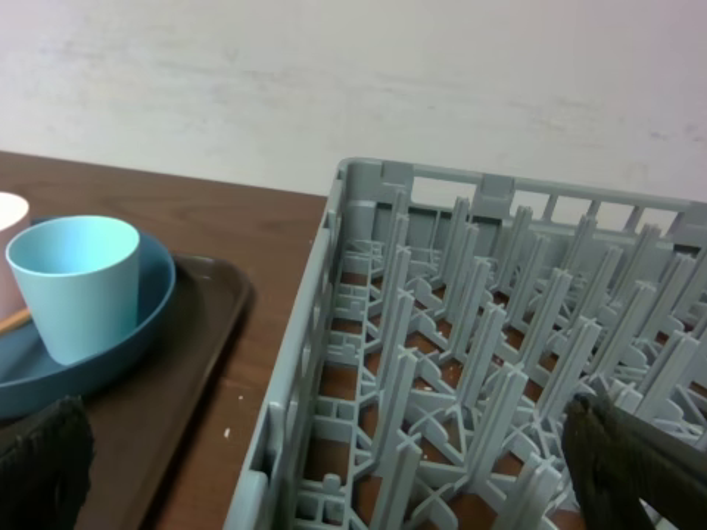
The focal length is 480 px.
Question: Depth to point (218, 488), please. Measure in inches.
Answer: About 10.2 inches

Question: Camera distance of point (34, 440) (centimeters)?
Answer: About 7.4 centimeters

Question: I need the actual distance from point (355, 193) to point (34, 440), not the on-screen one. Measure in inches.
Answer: About 15.8 inches

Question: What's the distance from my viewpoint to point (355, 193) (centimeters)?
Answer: About 46.0 centimeters

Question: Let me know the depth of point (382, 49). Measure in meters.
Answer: About 0.533 meters

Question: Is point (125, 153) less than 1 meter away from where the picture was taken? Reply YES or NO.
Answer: YES

